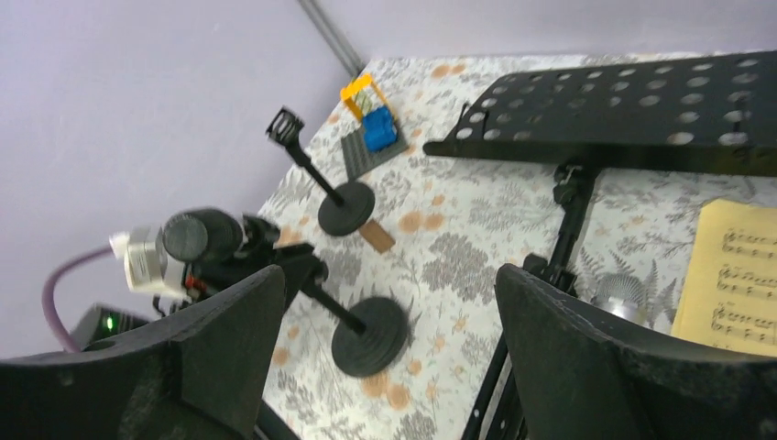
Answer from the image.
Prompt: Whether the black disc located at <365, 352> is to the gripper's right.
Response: nope

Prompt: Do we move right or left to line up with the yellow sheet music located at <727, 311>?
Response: right

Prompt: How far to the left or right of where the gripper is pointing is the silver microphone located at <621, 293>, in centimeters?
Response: 22.0 cm right

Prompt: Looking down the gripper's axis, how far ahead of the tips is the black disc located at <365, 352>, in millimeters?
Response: 120 mm

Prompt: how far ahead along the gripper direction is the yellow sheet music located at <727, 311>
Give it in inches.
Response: 3.6 in

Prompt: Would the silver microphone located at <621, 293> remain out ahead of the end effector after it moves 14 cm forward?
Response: nope

